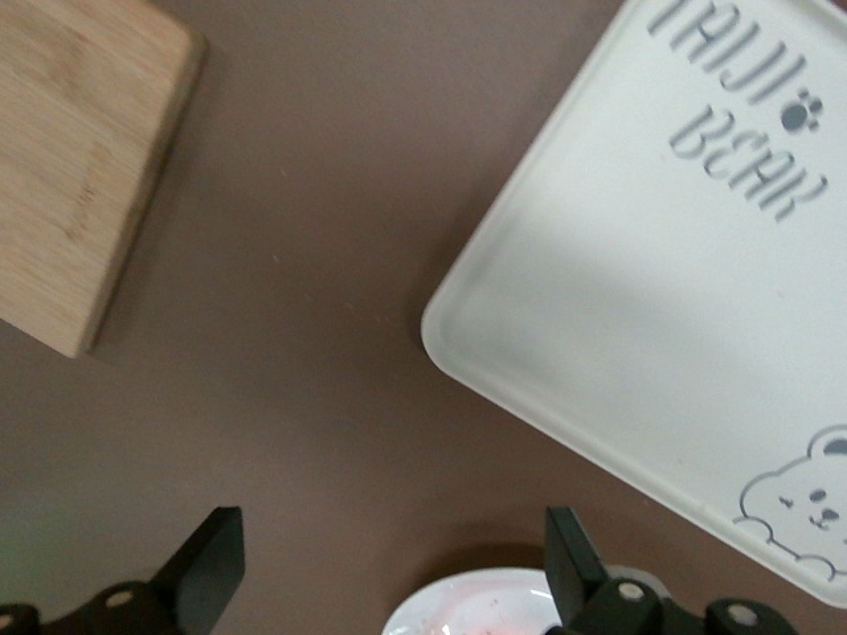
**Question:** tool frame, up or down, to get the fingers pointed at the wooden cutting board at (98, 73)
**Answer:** up

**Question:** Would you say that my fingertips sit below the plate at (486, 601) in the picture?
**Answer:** no

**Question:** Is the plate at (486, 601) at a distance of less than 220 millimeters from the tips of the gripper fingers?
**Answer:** no

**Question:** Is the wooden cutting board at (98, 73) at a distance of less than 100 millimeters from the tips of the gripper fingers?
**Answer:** no

